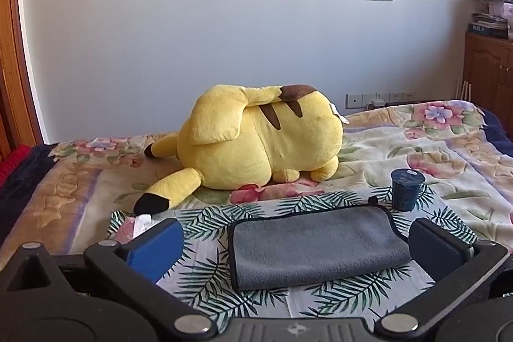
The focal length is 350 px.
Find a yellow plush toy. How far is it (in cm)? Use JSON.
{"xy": [241, 135], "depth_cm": 77.4}
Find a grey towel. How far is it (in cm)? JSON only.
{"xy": [335, 244], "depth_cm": 57.7}
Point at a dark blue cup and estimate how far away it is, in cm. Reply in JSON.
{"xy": [406, 180], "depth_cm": 67.0}
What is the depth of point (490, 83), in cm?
174.1
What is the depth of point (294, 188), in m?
0.81
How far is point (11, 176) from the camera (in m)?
0.67
